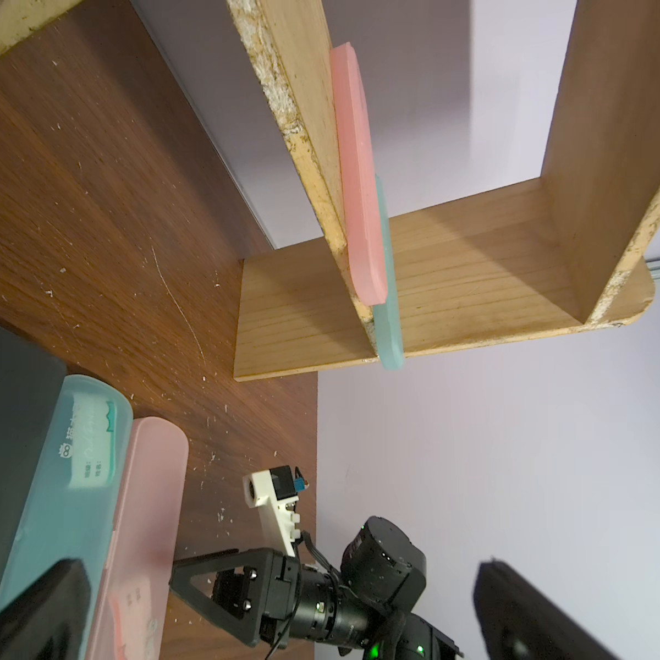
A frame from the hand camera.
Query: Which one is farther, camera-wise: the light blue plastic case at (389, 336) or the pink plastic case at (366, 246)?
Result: The light blue plastic case is the more distant one.
